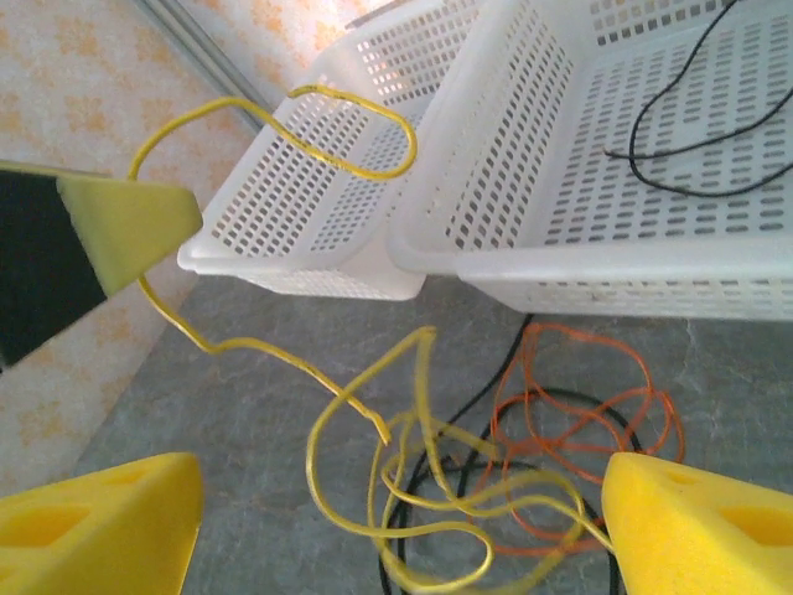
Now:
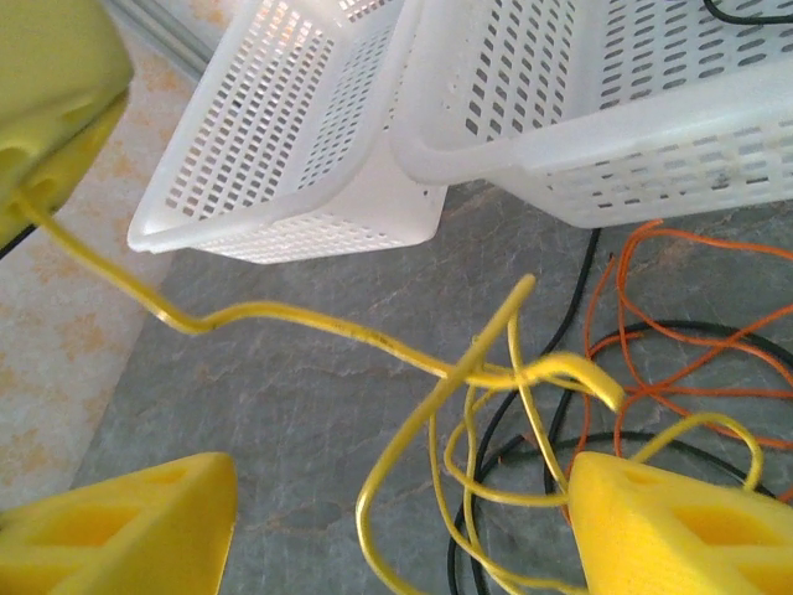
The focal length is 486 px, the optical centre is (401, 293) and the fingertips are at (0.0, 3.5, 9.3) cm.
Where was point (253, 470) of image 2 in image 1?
[244, 459]
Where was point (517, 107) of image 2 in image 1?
[480, 228]
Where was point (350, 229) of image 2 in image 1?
[352, 282]
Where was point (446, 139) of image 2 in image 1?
[423, 241]
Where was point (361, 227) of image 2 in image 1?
[361, 282]
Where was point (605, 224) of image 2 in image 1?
[535, 312]
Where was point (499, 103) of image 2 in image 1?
[466, 225]
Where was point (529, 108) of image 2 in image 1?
[490, 229]
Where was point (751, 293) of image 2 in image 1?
[618, 375]
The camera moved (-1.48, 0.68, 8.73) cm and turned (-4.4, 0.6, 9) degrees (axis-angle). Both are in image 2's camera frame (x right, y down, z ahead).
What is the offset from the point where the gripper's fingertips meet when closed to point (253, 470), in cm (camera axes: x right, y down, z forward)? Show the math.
Same point in image 1: (244, 459)
Lens distortion: small
With the camera's turn undone = (244, 459) rotated by (4.4, -0.6, -9) degrees = (267, 441)
Disparity in y = 441 - 470 = -29 px
Pixels from centre = 441 - 293 = 148 px
Depth = (focal length * move down - pixels from centre * move ahead) / disparity = (486 * 0.68 - 148 * 8.73) / (-29) = (330.48 - 1292.04) / (-29) = -961.56 / (-29) = 33.2 cm
Right of the camera = (x - centre x) * depth / focal length = (253 - 401) * 33.2 / 486 = -10.1 cm
Down from the camera = (y - centre y) * depth / focal length = (470 - 293) * 33.2 / 486 = 12.1 cm
From the fingertips = (right, down, depth) - fingertips = (-10.1, 12.1, 33.2) - (0.0, 3.5, 9.3) = (-10.1, 8.6, 23.9) cm
Between the fingers? no
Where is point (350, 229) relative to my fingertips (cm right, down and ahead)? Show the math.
Same point in image 1: (352, 282)
Lens distortion: small
With the camera's turn undone = (352, 282) rotated by (4.4, -0.6, -9) degrees = (343, 253)
Disparity in y = 253 - 229 = 24 px
Pixels from centre = 253 - 293 = -40 px
Depth = (focal length * move down - pixels from centre * move ahead) / disparity = (486 * 0.68 - (-40) * 8.73) / 24 = (330.48 - (-349.2)) / 24 = 679.68 / 24 = 28.3 cm
Right of the camera = (x - centre x) * depth / focal length = (350 - 401) * 28.3 / 486 = -3.0 cm
Down from the camera = (y - centre y) * depth / focal length = (229 - 293) * 28.3 / 486 = -3.7 cm
From the fingertips = (right, down, depth) - fingertips = (-3.0, -3.7, 28.3) - (0.0, 3.5, 9.3) = (-3.0, -7.2, 19.0) cm
Between the fingers? no
